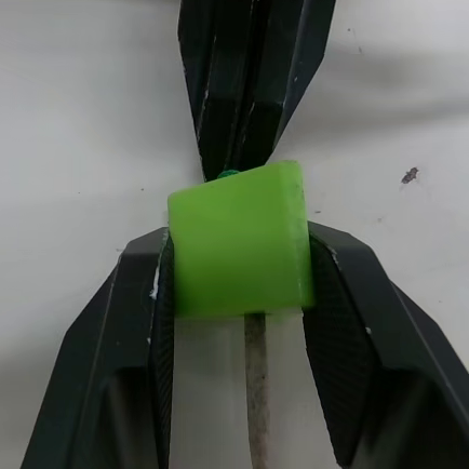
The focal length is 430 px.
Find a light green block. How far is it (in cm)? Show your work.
Position in the image: (239, 226)
Edge pixels: (234, 175), (245, 314)
Apparent size = sqrt((245 - 234)**2 + (314 - 175)**2) = 139 px
Physical size ~ 2.7 cm
Distance = focal length * physical size / apparent size = 430 * 2.7 / 139 = 8.4 cm
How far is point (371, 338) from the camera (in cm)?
6.0
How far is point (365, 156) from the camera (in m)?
0.12
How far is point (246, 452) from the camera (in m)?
0.08
